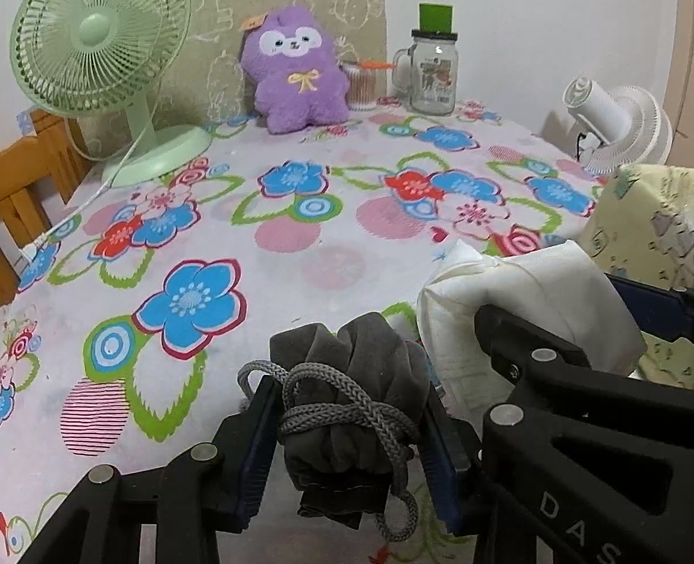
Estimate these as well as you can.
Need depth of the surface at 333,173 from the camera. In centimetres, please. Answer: 36.0 cm
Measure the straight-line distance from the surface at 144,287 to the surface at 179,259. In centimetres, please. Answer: 3.9 cm
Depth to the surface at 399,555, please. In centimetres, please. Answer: 11.9 cm
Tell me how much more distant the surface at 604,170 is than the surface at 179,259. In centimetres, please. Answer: 36.1 cm
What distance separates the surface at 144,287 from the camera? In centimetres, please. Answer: 24.7 cm
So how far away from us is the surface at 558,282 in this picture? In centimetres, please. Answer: 11.9 cm
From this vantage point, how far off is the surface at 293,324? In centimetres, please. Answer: 21.7 cm
